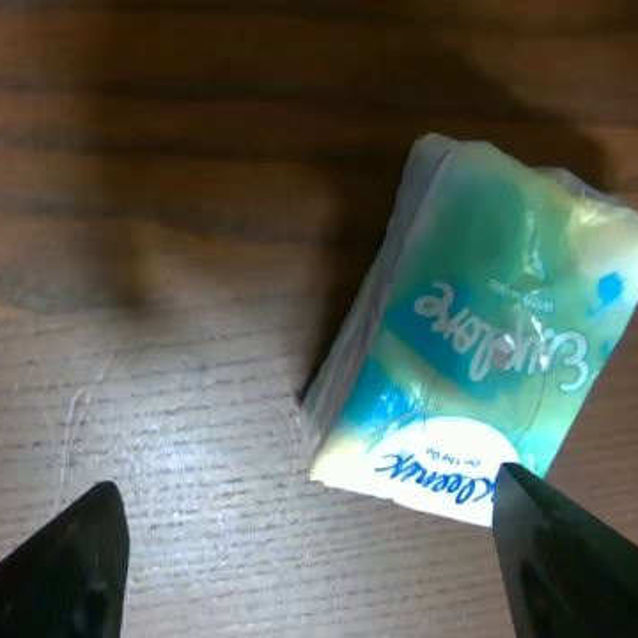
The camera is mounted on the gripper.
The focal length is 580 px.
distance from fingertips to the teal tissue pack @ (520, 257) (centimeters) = 6.5
